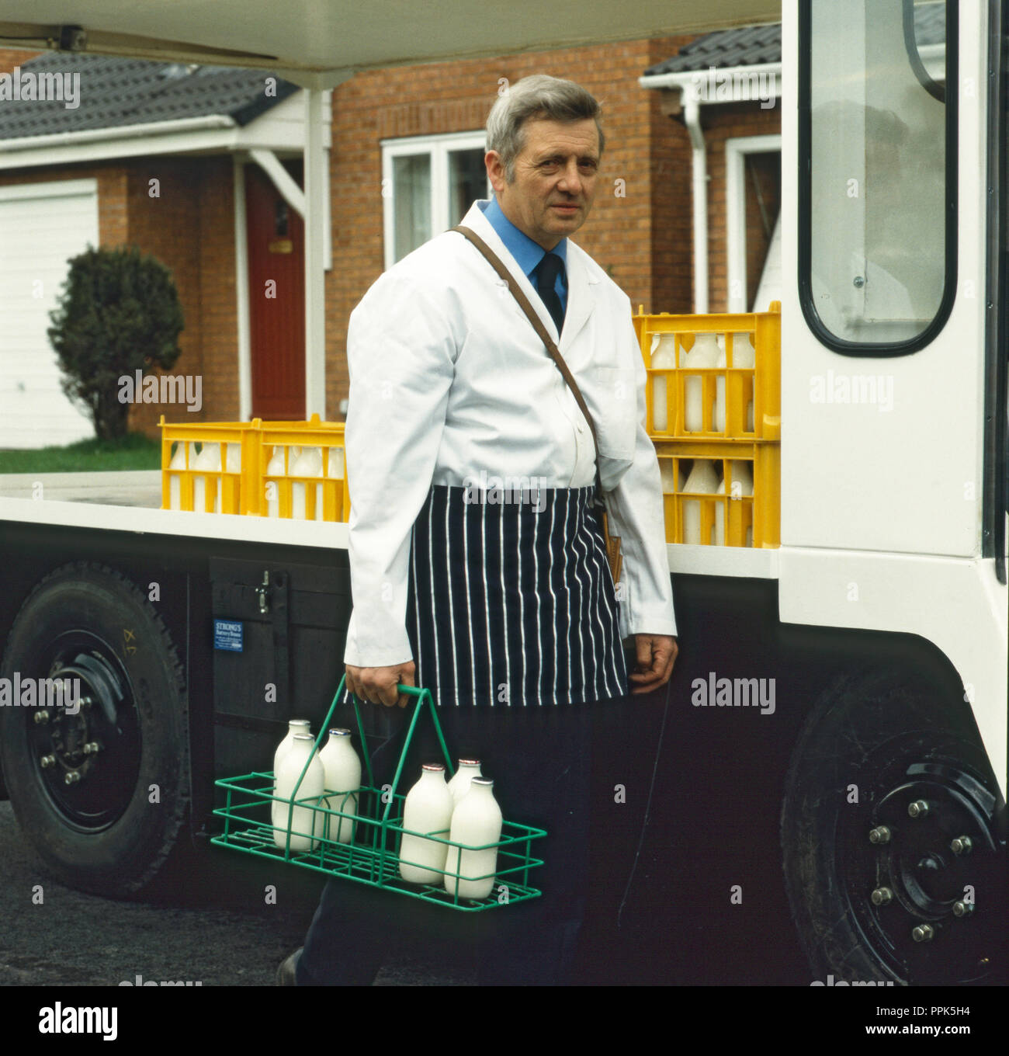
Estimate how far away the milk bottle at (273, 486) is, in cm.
482.8
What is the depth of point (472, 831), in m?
3.559
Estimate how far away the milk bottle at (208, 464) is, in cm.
507.4
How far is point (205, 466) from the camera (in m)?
5.023
